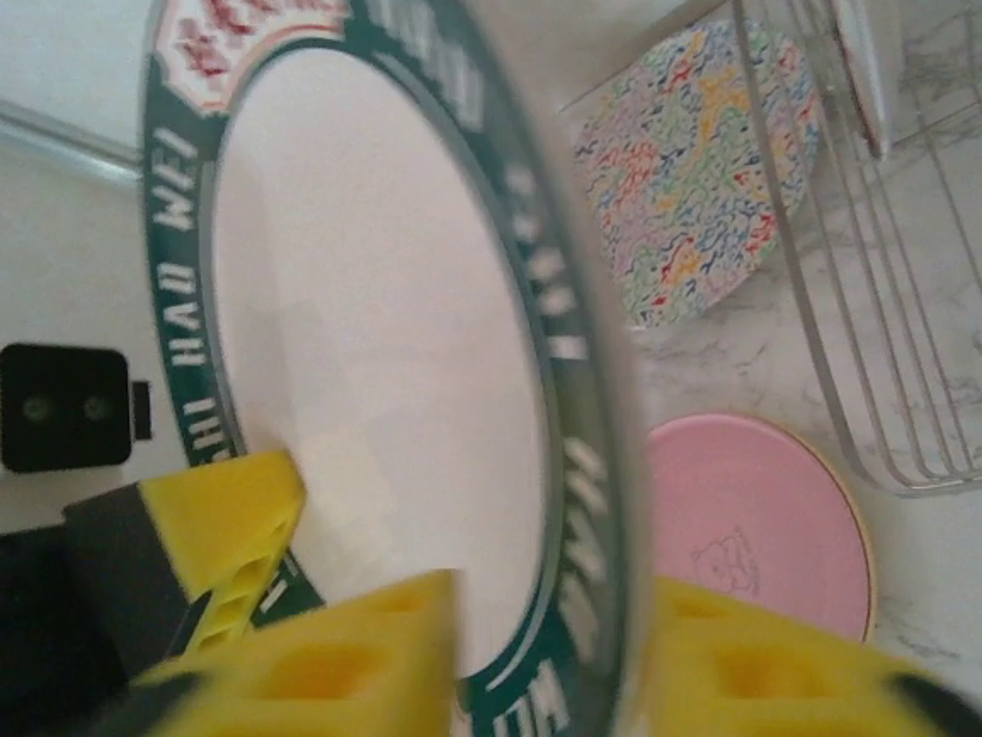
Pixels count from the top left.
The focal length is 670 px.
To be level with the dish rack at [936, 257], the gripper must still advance 30.7 cm.
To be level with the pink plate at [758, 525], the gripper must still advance 27.1 cm.
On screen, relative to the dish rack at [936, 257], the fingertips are lower.
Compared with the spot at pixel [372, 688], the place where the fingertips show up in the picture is higher.
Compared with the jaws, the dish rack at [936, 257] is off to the right.
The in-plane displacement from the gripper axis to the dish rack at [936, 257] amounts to 22.5 cm to the right and 4.2 cm down.
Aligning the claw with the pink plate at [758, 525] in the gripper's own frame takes 13.2 cm to the right and 20.8 cm down.
